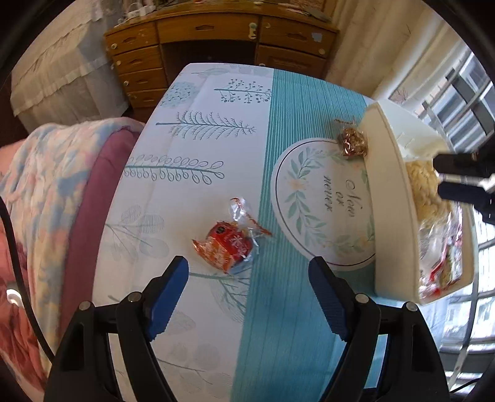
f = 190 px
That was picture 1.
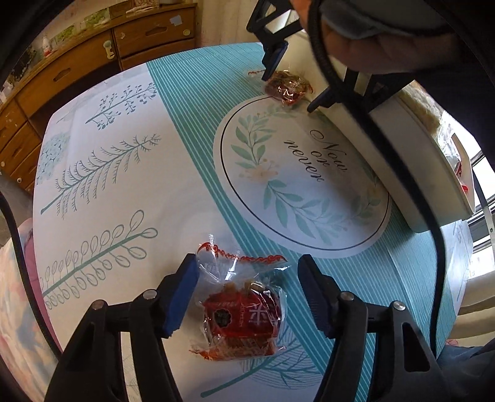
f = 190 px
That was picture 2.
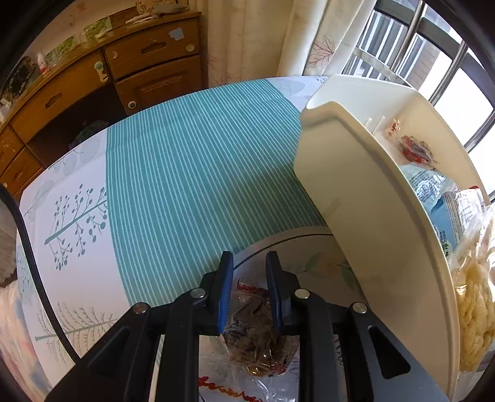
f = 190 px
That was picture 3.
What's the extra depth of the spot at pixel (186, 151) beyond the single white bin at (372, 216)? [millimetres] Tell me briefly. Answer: Approximately 72mm.
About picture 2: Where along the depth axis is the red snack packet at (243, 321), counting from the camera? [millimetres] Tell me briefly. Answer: About 91mm from the camera.
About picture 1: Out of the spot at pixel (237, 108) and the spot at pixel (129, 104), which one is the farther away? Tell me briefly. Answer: The spot at pixel (129, 104) sits farther back.
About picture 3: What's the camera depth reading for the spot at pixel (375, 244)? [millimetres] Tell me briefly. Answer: Roughly 96mm from the viewpoint.
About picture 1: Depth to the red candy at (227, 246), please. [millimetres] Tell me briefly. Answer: Estimated at 183mm.
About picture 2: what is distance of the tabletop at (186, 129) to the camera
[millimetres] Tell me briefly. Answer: That's 169mm.
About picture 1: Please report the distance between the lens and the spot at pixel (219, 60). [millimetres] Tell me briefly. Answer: Roughly 999mm from the viewpoint.
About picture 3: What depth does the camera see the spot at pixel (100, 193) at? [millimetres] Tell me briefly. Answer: Roughly 141mm from the viewpoint.
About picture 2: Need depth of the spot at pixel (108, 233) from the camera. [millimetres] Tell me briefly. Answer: 123mm or so.
